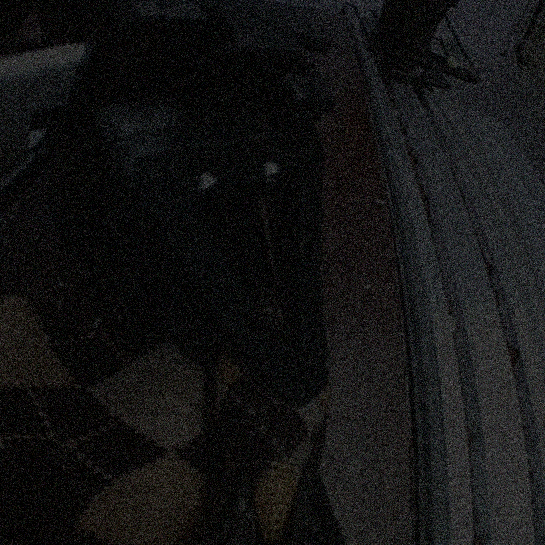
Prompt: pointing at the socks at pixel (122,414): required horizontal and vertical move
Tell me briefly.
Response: Just 4.5 centimeters to the left and 0.8 centimeters up.

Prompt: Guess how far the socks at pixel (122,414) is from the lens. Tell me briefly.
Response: Somewhere near 10.5 centimeters.

